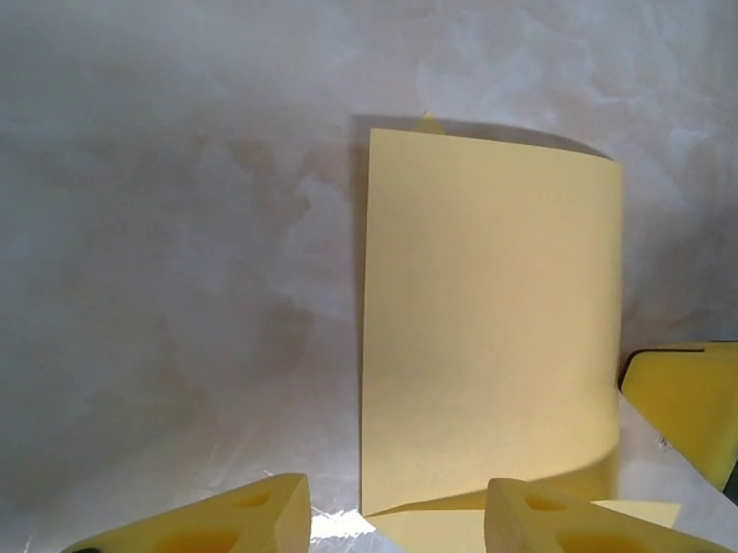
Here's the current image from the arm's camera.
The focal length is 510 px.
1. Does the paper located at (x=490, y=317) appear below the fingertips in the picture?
No
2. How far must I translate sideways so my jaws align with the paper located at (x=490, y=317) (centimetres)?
Right 2.5 cm
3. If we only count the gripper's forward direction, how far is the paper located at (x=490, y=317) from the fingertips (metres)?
Approximately 0.056 m
